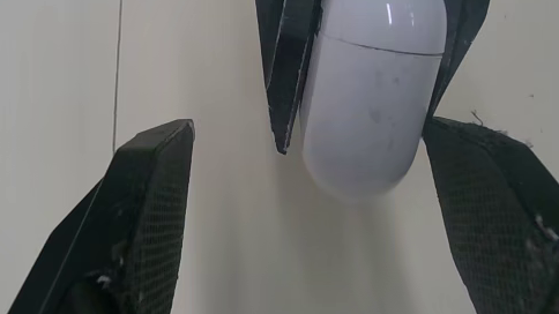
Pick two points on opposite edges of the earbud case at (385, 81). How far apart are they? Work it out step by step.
Physical size ≈ 2.5 cm
Opposite edges: (308, 65), (433, 91)
Apparent size = √((433 − 308)² + (91 − 65)²) = 128 px
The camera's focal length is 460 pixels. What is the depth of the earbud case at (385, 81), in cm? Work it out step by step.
Distance = focal length × physical size / apparent size = 460 × 2.5 / 128 = 9.0 cm
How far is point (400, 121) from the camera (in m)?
0.086
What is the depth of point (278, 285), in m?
0.207
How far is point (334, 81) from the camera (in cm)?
8.7
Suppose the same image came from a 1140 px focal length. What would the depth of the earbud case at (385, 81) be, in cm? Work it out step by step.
Distance = focal length × physical size / apparent size = 1140 × 2.5 / 128 = 22.3 cm
